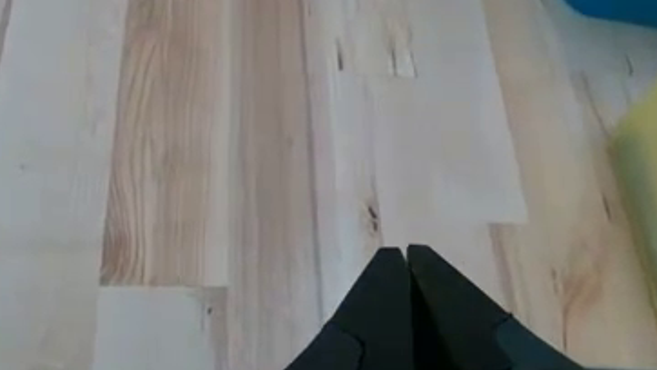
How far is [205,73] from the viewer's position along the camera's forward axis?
24.5 cm

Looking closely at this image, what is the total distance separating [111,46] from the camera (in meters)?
0.238

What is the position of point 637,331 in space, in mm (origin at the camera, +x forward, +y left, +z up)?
(255, -134, -63)

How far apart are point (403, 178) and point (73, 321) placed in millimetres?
139

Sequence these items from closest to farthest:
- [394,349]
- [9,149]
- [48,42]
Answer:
[394,349]
[9,149]
[48,42]

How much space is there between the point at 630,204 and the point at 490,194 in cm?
7.4

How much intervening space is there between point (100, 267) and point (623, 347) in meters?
0.213

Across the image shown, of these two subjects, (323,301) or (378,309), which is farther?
(323,301)

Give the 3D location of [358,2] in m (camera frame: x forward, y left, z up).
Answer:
(0.285, -0.015, 0.089)

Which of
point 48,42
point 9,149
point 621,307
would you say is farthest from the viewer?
point 621,307

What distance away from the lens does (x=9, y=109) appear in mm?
216

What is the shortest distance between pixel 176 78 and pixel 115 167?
0.152 ft

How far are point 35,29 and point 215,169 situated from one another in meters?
0.091

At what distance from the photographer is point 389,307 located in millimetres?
76

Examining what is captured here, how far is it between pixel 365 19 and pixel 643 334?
189 millimetres

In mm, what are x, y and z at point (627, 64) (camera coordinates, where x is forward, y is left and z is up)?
(322, -165, 67)

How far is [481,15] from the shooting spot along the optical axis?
0.305 m

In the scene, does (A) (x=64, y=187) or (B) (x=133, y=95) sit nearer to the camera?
(A) (x=64, y=187)

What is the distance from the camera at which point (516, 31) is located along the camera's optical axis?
30.7 centimetres

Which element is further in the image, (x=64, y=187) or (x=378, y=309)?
(x=64, y=187)

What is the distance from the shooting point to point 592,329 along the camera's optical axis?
0.817 ft

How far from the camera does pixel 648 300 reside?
0.862 feet

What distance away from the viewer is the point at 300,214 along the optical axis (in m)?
0.232
